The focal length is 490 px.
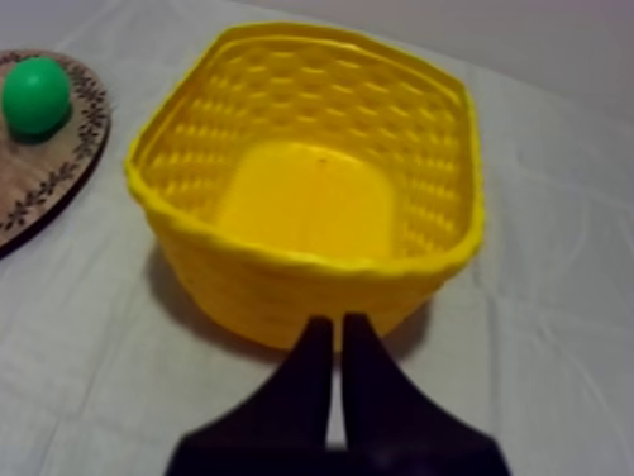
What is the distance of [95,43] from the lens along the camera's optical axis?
0.48 meters

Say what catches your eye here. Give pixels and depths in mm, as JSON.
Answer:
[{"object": "basket", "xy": [310, 190], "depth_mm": 377}]

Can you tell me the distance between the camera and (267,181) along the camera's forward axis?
37.5 centimetres

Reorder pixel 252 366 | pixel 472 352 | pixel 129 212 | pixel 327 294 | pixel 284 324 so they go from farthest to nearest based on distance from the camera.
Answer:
pixel 129 212 > pixel 472 352 > pixel 252 366 > pixel 284 324 > pixel 327 294

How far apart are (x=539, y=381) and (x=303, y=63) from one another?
289 millimetres

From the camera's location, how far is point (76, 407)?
0.24 m

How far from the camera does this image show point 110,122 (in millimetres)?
395

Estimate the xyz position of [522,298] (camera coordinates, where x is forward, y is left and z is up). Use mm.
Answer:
(345, -153, -45)

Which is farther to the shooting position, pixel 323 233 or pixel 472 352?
pixel 323 233

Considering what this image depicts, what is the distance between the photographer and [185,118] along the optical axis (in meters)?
0.29

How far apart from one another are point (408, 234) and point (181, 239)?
0.18 meters

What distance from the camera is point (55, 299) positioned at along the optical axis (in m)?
0.28

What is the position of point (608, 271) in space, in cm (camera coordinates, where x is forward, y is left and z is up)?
(38.3, -25.8, -3.0)

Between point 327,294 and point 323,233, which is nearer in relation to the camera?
point 327,294

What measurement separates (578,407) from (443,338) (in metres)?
0.11

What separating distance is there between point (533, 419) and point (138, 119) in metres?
0.39

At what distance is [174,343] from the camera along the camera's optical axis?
0.28 m

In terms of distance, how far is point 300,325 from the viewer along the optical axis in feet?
0.80
